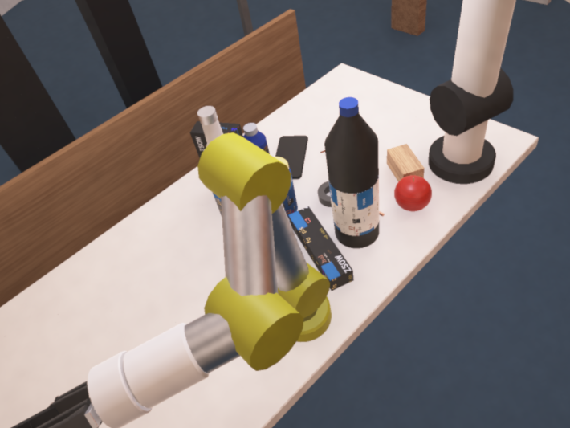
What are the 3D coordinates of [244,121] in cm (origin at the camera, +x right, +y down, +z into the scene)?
(-12.5, -28.4, 146.3)

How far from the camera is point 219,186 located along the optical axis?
536 millimetres

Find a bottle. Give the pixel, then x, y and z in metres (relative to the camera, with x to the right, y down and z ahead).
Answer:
(353, 177), at (0.113, -0.061, 0.785)

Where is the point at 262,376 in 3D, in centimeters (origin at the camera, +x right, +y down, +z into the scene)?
(-3.6, 26.6, 78.9)

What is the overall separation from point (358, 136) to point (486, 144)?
0.411 meters

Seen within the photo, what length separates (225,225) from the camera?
53.2 centimetres

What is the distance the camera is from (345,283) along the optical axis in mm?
878

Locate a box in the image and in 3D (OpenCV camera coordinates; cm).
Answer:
[321,248], at (6.8, 6.5, 89.8)

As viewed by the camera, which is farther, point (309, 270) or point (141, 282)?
point (141, 282)

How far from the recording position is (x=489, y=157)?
98.7 centimetres

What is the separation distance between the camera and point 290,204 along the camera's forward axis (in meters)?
0.974

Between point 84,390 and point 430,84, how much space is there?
2420 mm

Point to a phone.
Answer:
(293, 152)

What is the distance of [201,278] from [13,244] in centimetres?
51.5

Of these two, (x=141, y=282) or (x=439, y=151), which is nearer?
(x=141, y=282)

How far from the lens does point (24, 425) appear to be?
1.759 feet

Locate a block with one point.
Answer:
[404,162]

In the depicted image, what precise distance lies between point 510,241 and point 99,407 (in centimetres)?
170.8

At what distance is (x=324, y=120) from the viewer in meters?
1.205

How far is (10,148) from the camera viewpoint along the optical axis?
6.976 feet
